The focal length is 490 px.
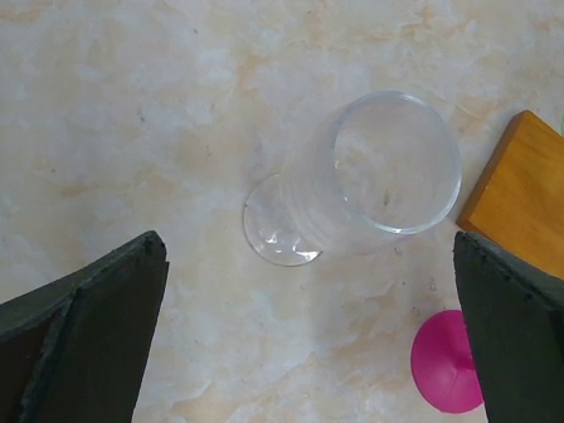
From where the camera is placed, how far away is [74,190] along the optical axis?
0.330m

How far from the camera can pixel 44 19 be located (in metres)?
0.343

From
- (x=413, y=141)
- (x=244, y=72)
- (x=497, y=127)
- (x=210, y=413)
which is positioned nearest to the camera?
(x=413, y=141)

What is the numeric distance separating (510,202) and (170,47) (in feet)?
0.948

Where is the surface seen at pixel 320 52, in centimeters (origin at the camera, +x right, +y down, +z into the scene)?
(3.1, -12.8, 38.7)

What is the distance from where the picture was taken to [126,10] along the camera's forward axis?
35.7 centimetres

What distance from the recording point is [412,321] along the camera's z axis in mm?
370

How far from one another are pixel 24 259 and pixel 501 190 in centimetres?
34.6

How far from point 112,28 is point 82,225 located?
0.144m

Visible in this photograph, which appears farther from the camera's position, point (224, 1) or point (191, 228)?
point (224, 1)

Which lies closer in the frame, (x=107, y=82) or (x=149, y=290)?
(x=149, y=290)

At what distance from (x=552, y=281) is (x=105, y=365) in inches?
3.83

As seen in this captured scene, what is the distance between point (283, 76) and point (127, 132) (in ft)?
0.407

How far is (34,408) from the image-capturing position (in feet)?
0.274

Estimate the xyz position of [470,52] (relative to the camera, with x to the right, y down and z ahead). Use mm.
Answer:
(168, -142, 422)

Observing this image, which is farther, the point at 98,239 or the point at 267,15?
the point at 267,15

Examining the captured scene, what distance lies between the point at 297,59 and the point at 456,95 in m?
0.142

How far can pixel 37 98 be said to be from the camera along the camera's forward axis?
0.333 m

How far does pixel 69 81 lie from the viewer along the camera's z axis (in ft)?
1.116

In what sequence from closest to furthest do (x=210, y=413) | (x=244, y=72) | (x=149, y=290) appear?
(x=149, y=290), (x=210, y=413), (x=244, y=72)

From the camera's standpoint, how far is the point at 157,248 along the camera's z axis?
144 millimetres

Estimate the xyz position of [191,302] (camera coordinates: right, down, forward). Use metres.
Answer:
(-0.060, 0.060, 0.336)

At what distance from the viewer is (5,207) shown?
319 mm
